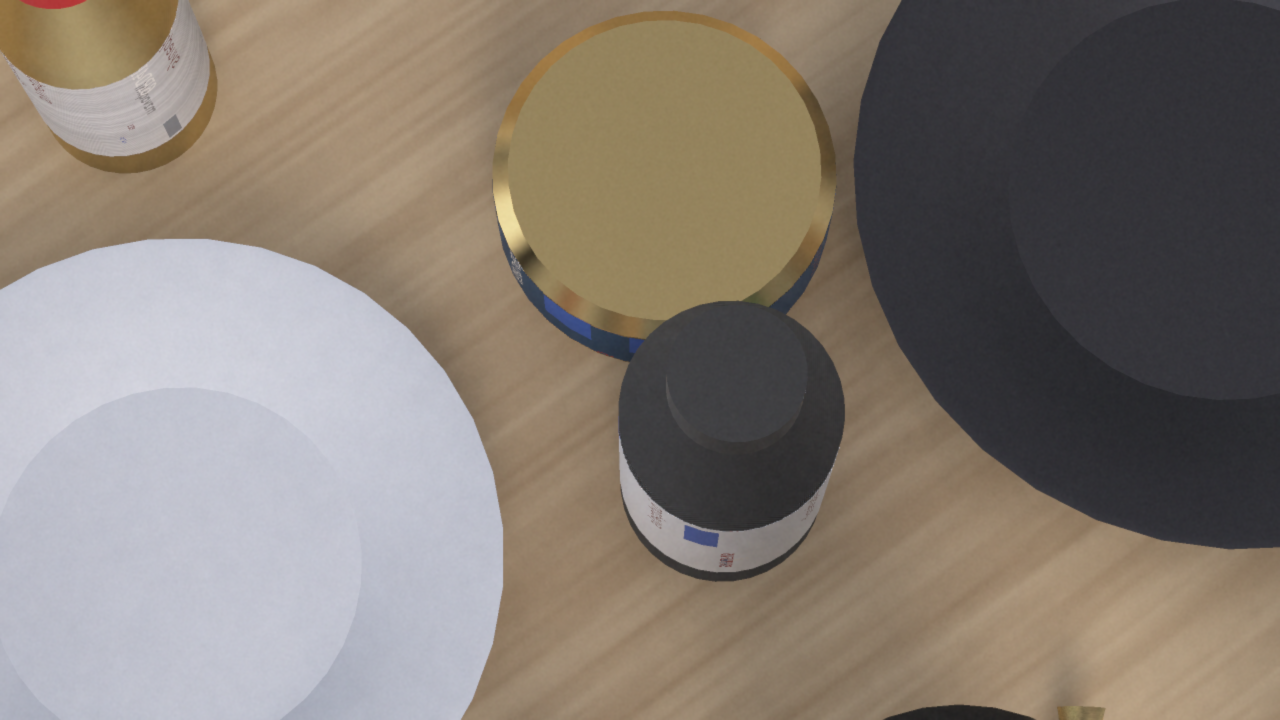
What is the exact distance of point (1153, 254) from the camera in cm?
75.1

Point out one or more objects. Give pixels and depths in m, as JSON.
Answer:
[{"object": "can", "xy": [661, 177], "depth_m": 0.724}]

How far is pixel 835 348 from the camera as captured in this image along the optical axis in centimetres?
75.0

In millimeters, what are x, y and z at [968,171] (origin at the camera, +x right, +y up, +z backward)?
(84, 48, -752)

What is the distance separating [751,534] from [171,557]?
154mm

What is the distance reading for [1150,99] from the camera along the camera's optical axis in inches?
29.96

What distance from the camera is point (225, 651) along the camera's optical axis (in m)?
0.73

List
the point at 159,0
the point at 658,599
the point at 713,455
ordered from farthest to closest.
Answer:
the point at 658,599 → the point at 159,0 → the point at 713,455

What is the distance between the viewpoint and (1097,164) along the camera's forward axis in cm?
75.7

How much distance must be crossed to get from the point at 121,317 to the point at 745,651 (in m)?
0.18

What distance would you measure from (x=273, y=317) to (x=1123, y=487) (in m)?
0.21

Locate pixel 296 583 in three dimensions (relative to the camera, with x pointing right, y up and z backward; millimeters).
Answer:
(-85, -55, -731)

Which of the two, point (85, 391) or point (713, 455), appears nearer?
point (713, 455)

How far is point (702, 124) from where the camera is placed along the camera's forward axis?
727mm

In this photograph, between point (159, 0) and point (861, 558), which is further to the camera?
point (861, 558)

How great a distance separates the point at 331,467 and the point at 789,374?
0.518 feet

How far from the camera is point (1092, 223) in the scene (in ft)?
2.47

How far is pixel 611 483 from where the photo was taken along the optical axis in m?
0.74
